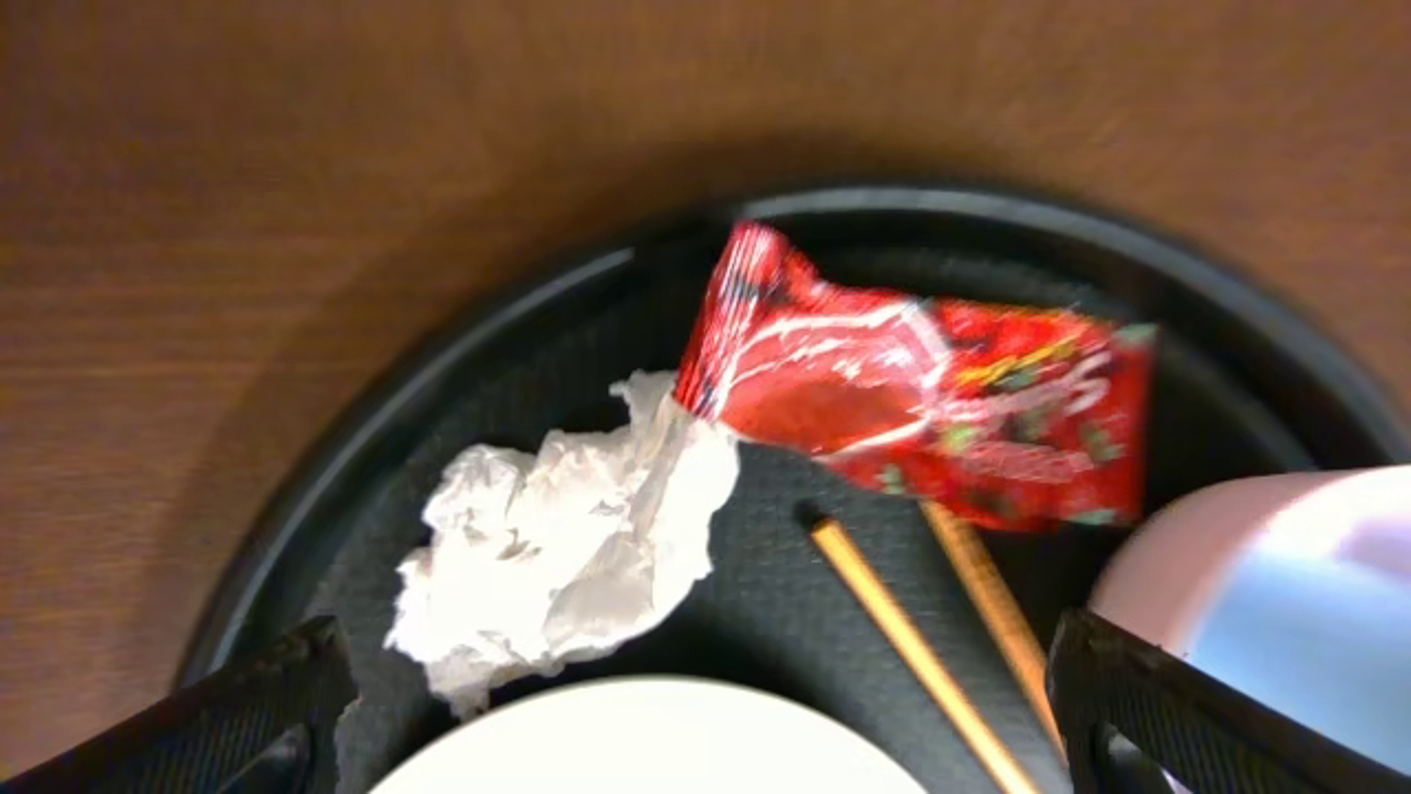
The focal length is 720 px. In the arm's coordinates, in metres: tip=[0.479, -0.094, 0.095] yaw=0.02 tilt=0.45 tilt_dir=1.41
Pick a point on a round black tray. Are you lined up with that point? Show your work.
Round black tray: at (1266, 406)
Spot straight below the gripper: (677, 539)
Error right in the image ≈ 0.170 m
Error up in the image ≈ 0.032 m
Image right, in the arm's axes = (cos(yaw), sin(yaw)) = (cos(0.02), sin(0.02)) = (1.000, 0.020)
Image up, in the arm's axes = (-sin(yaw), cos(yaw)) = (-0.020, 1.000)
Move = error right · image right + error up · image up = 0.170 · (1.000, 0.020) + 0.032 · (-0.020, 1.000) = (0.169, 0.035) m
Goal = tip + move = (0.479, -0.094) + (0.169, 0.035) = (0.648, -0.059) m
Distance to move = √(0.169² + 0.035²) = 0.173 m
Lined up (within 0.02 m)? 0.173 ≥ 0.02, so no
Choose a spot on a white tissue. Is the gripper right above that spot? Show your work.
White tissue: at (561, 563)
Spot straight below the gripper: (677, 539)
Error right in the image ≈ -0.027 m
Error up in the image ≈ -0.007 m
Image right, in the arm's axes = (cos(yaw), sin(yaw)) = (cos(0.02), sin(0.02)) = (1.000, 0.020)
Image up, in the arm's axes = (-sin(yaw), cos(yaw)) = (-0.020, 1.000)
Move = error right · image right + error up · image up = -0.027 · (1.000, 0.020) + (-0.007) · (-0.020, 1.000) = (-0.027, -0.008) m
Goal = tip + move = (0.479, -0.094) + (-0.027, -0.008) = (0.452, -0.102) m
Distance to move = √((-0.027)² + (-0.008)²) = 0.028 m
Lined up (within 0.02 m)? 0.028 ≥ 0.02, so no
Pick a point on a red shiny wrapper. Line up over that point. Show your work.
Red shiny wrapper: at (966, 404)
Spot straight below the gripper: (677, 539)
Error right in the image ≈ 0.074 m
Error up in the image ≈ 0.032 m
Image right, in the arm's axes = (cos(yaw), sin(yaw)) = (cos(0.02), sin(0.02)) = (1.000, 0.020)
Image up, in the arm's axes = (-sin(yaw), cos(yaw)) = (-0.020, 1.000)
Move = error right · image right + error up · image up = 0.074 · (1.000, 0.020) + 0.032 · (-0.020, 1.000) = (0.073, 0.033) m
Goal = tip + move = (0.479, -0.094) + (0.073, 0.033) = (0.552, -0.061) m
Distance to move = √(0.073² + 0.033²) = 0.080 m
Already lined up (within 0.02 m)? 0.080 ≥ 0.02, so no
